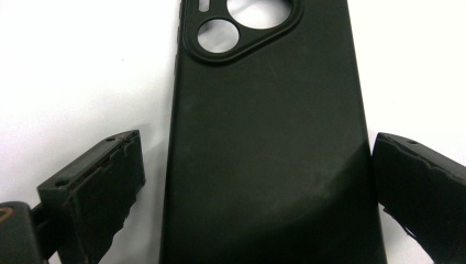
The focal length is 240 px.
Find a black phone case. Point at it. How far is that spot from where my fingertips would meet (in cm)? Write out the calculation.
Where the fingertips would meet: pixel (253, 148), depth: about 11.4 cm
Black phone case: pixel (270, 197), depth: about 8.0 cm
Forward = object depth - fingertip depth = 8.0 - 11.4 = -3.4 cm
Right of the fingertips: about 0.3 cm
Down from the fingertips: about 1.4 cm
Straight-line distance = sqrt(forward^2 + right^2 + down^2) = sqrt((-3.4)^2 + 0.3^2 + 1.4^2) = 3.7 cm
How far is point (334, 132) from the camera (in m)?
0.084
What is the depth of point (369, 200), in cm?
7.9
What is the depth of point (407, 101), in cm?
10.6
